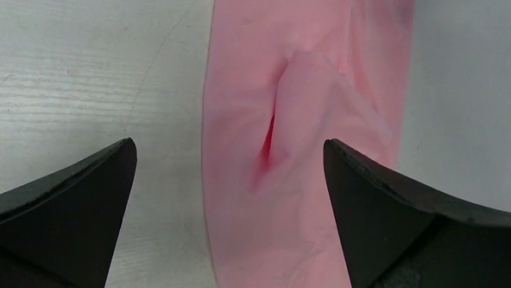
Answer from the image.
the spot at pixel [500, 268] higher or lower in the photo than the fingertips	lower
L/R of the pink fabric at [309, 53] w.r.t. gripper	right
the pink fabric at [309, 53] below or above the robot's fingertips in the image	above
